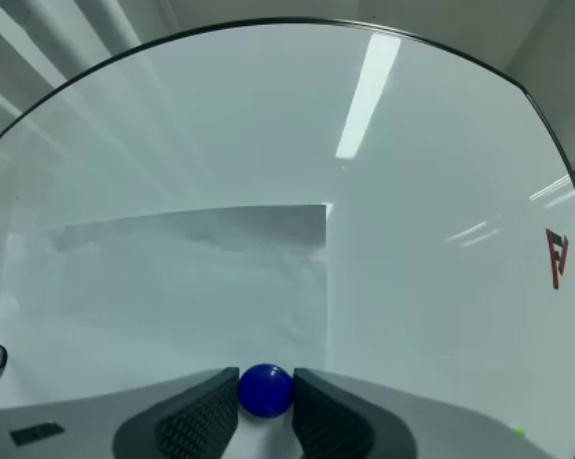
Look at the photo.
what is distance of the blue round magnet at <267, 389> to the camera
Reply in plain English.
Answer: 8.7cm from the camera.
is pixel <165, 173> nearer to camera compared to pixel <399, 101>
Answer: yes
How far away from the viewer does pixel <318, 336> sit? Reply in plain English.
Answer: 10.2cm.
